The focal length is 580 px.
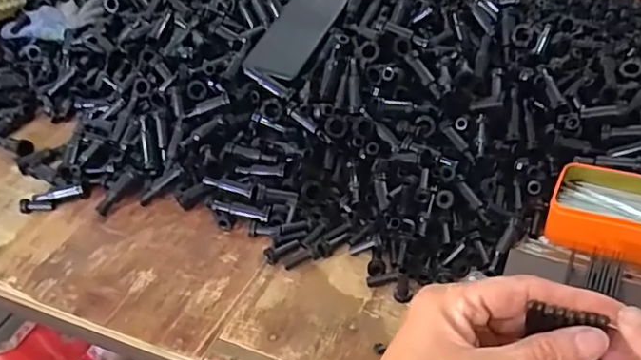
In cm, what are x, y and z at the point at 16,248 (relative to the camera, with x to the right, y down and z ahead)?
(-33.9, 7.9, 65.2)

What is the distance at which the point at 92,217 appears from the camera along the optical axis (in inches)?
26.83

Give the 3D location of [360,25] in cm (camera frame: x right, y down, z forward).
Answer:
(4.9, -18.3, 73.4)

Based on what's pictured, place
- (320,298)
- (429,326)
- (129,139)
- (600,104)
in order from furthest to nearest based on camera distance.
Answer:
(129,139), (600,104), (320,298), (429,326)

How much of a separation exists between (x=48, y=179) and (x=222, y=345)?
35.5 centimetres

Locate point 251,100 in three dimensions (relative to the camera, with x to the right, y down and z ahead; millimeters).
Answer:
(-80, -90, 699)

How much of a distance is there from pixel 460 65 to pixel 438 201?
190mm

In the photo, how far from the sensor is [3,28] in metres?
0.962

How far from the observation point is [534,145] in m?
0.641

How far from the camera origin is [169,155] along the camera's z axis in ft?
2.296

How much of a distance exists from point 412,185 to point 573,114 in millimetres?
189

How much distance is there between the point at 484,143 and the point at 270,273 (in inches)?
10.38

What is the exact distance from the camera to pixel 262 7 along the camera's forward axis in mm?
777

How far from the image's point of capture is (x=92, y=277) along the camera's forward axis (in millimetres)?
604

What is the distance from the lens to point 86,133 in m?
0.759

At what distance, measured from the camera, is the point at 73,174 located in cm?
70.6

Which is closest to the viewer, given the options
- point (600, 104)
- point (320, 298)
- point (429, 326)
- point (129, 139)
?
point (429, 326)

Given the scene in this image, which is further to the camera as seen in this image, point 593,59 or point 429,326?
point 593,59

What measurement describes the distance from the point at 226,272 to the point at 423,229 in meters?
0.204

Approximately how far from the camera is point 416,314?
10.65 inches

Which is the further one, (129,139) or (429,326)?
(129,139)

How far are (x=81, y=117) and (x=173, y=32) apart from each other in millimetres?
171

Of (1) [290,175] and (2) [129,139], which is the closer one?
(1) [290,175]
